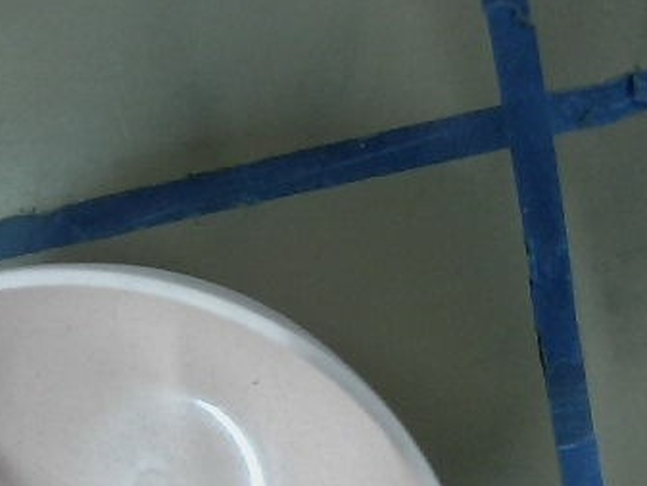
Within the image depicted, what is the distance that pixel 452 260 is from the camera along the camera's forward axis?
0.21 metres

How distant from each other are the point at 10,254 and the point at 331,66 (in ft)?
0.30

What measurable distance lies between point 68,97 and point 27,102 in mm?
10

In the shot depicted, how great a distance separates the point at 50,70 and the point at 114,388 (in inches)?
2.99

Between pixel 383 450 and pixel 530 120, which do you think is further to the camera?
pixel 530 120

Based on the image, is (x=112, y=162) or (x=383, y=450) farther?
(x=112, y=162)

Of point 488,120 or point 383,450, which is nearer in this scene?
point 383,450

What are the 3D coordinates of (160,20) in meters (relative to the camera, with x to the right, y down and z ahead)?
(-0.037, -0.051, 0.206)

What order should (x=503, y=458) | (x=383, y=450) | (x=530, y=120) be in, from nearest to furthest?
(x=383, y=450)
(x=530, y=120)
(x=503, y=458)

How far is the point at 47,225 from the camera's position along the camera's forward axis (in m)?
0.22

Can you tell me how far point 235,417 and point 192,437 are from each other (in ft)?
0.04

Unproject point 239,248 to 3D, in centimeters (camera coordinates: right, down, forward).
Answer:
(-2.1, 0.1, 21.8)

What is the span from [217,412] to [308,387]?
0.079ft

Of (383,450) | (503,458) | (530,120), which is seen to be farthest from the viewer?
(503,458)

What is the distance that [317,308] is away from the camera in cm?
22.0

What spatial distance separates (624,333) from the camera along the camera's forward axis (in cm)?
21.6

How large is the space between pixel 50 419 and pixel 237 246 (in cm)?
6.0

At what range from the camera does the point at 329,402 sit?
0.620ft

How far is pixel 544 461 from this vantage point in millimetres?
226

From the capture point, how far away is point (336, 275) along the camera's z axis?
0.22 m

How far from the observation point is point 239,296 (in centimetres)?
21.5

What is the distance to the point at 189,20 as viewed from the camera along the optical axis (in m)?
0.20

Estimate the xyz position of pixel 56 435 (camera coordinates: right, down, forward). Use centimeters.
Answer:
(-6.2, 4.5, 20.3)
